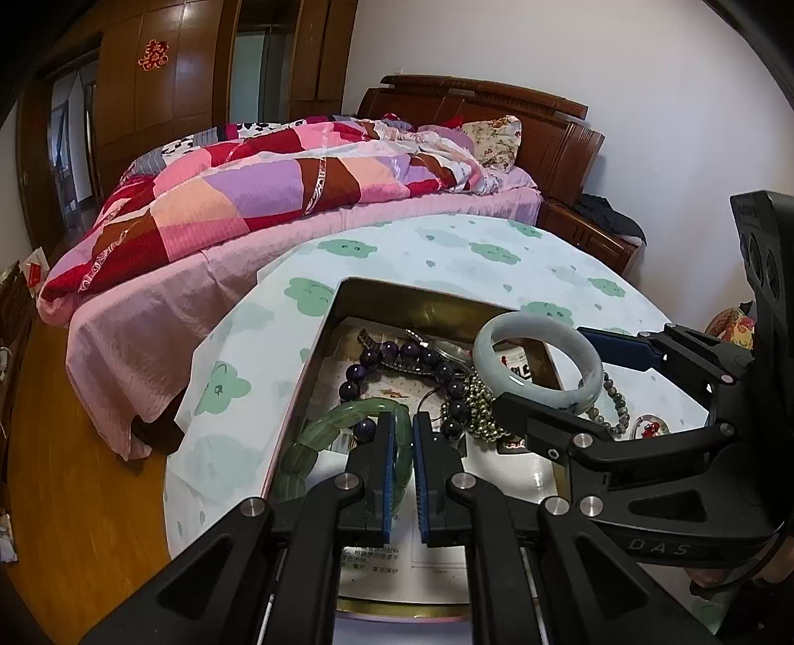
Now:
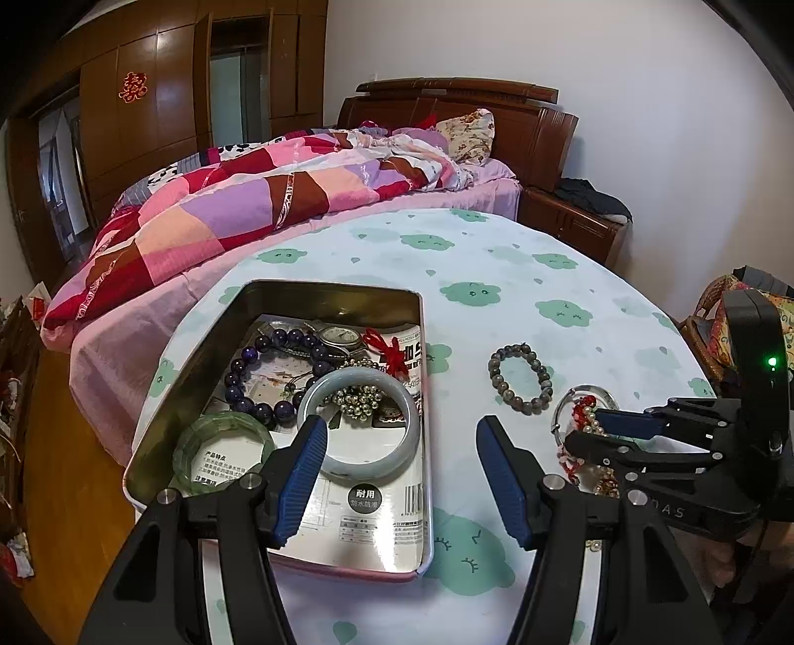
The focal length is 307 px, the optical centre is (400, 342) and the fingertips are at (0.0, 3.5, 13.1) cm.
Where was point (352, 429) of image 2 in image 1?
[482, 452]
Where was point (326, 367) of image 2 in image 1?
[461, 389]
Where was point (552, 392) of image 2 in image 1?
[628, 419]
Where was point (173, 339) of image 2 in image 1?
[229, 336]
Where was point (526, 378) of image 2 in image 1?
[605, 404]
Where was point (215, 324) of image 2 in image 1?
[324, 325]
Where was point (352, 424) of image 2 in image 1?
[481, 447]
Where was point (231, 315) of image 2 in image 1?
[331, 316]
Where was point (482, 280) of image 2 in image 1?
[553, 301]
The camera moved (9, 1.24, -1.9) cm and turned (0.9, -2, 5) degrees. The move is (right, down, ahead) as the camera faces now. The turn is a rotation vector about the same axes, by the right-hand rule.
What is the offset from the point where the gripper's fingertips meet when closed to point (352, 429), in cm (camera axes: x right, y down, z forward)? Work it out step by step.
In image 1: (482, 452)
Lens distortion: small
Corrected for the turn = (482, 452) rotated by (-0.9, 2, -5) degrees = (504, 450)
Shift in x = 504 − 352 = 152 px
Pixels from centre = 504 − 400 = 104 px
Depth = (focal length × move right − pixels from centre × move ahead) ÷ shift = (307 × 9 − 104 × (-1.9)) ÷ 152 = (2763 − (-197.6)) ÷ 152 = 2960.6 ÷ 152 = 19.5 cm
Right of the camera ≈ -3.1 cm
Down from the camera ≈ 5.8 cm
From the fingertips = (right, down, depth) − fingertips = (-3.1, 5.8, 19.5) − (0.0, 3.5, 13.1) = (-3.1, 2.3, 6.4) cm
If I closed now, would that point be between the fingertips? no
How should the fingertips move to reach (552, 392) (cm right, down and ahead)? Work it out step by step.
In image 1: (628, 419)
Lens distortion: too large to triangulate
Depth ≈ 21.2 cm
Right of the camera ≈ 11.6 cm
Down from the camera ≈ 3.9 cm
From the fingertips = (right, down, depth) − fingertips = (11.6, 3.9, 21.2) − (0.0, 3.5, 13.1) = (11.6, 0.4, 8.1) cm
If I closed now, would that point be between the fingertips? no
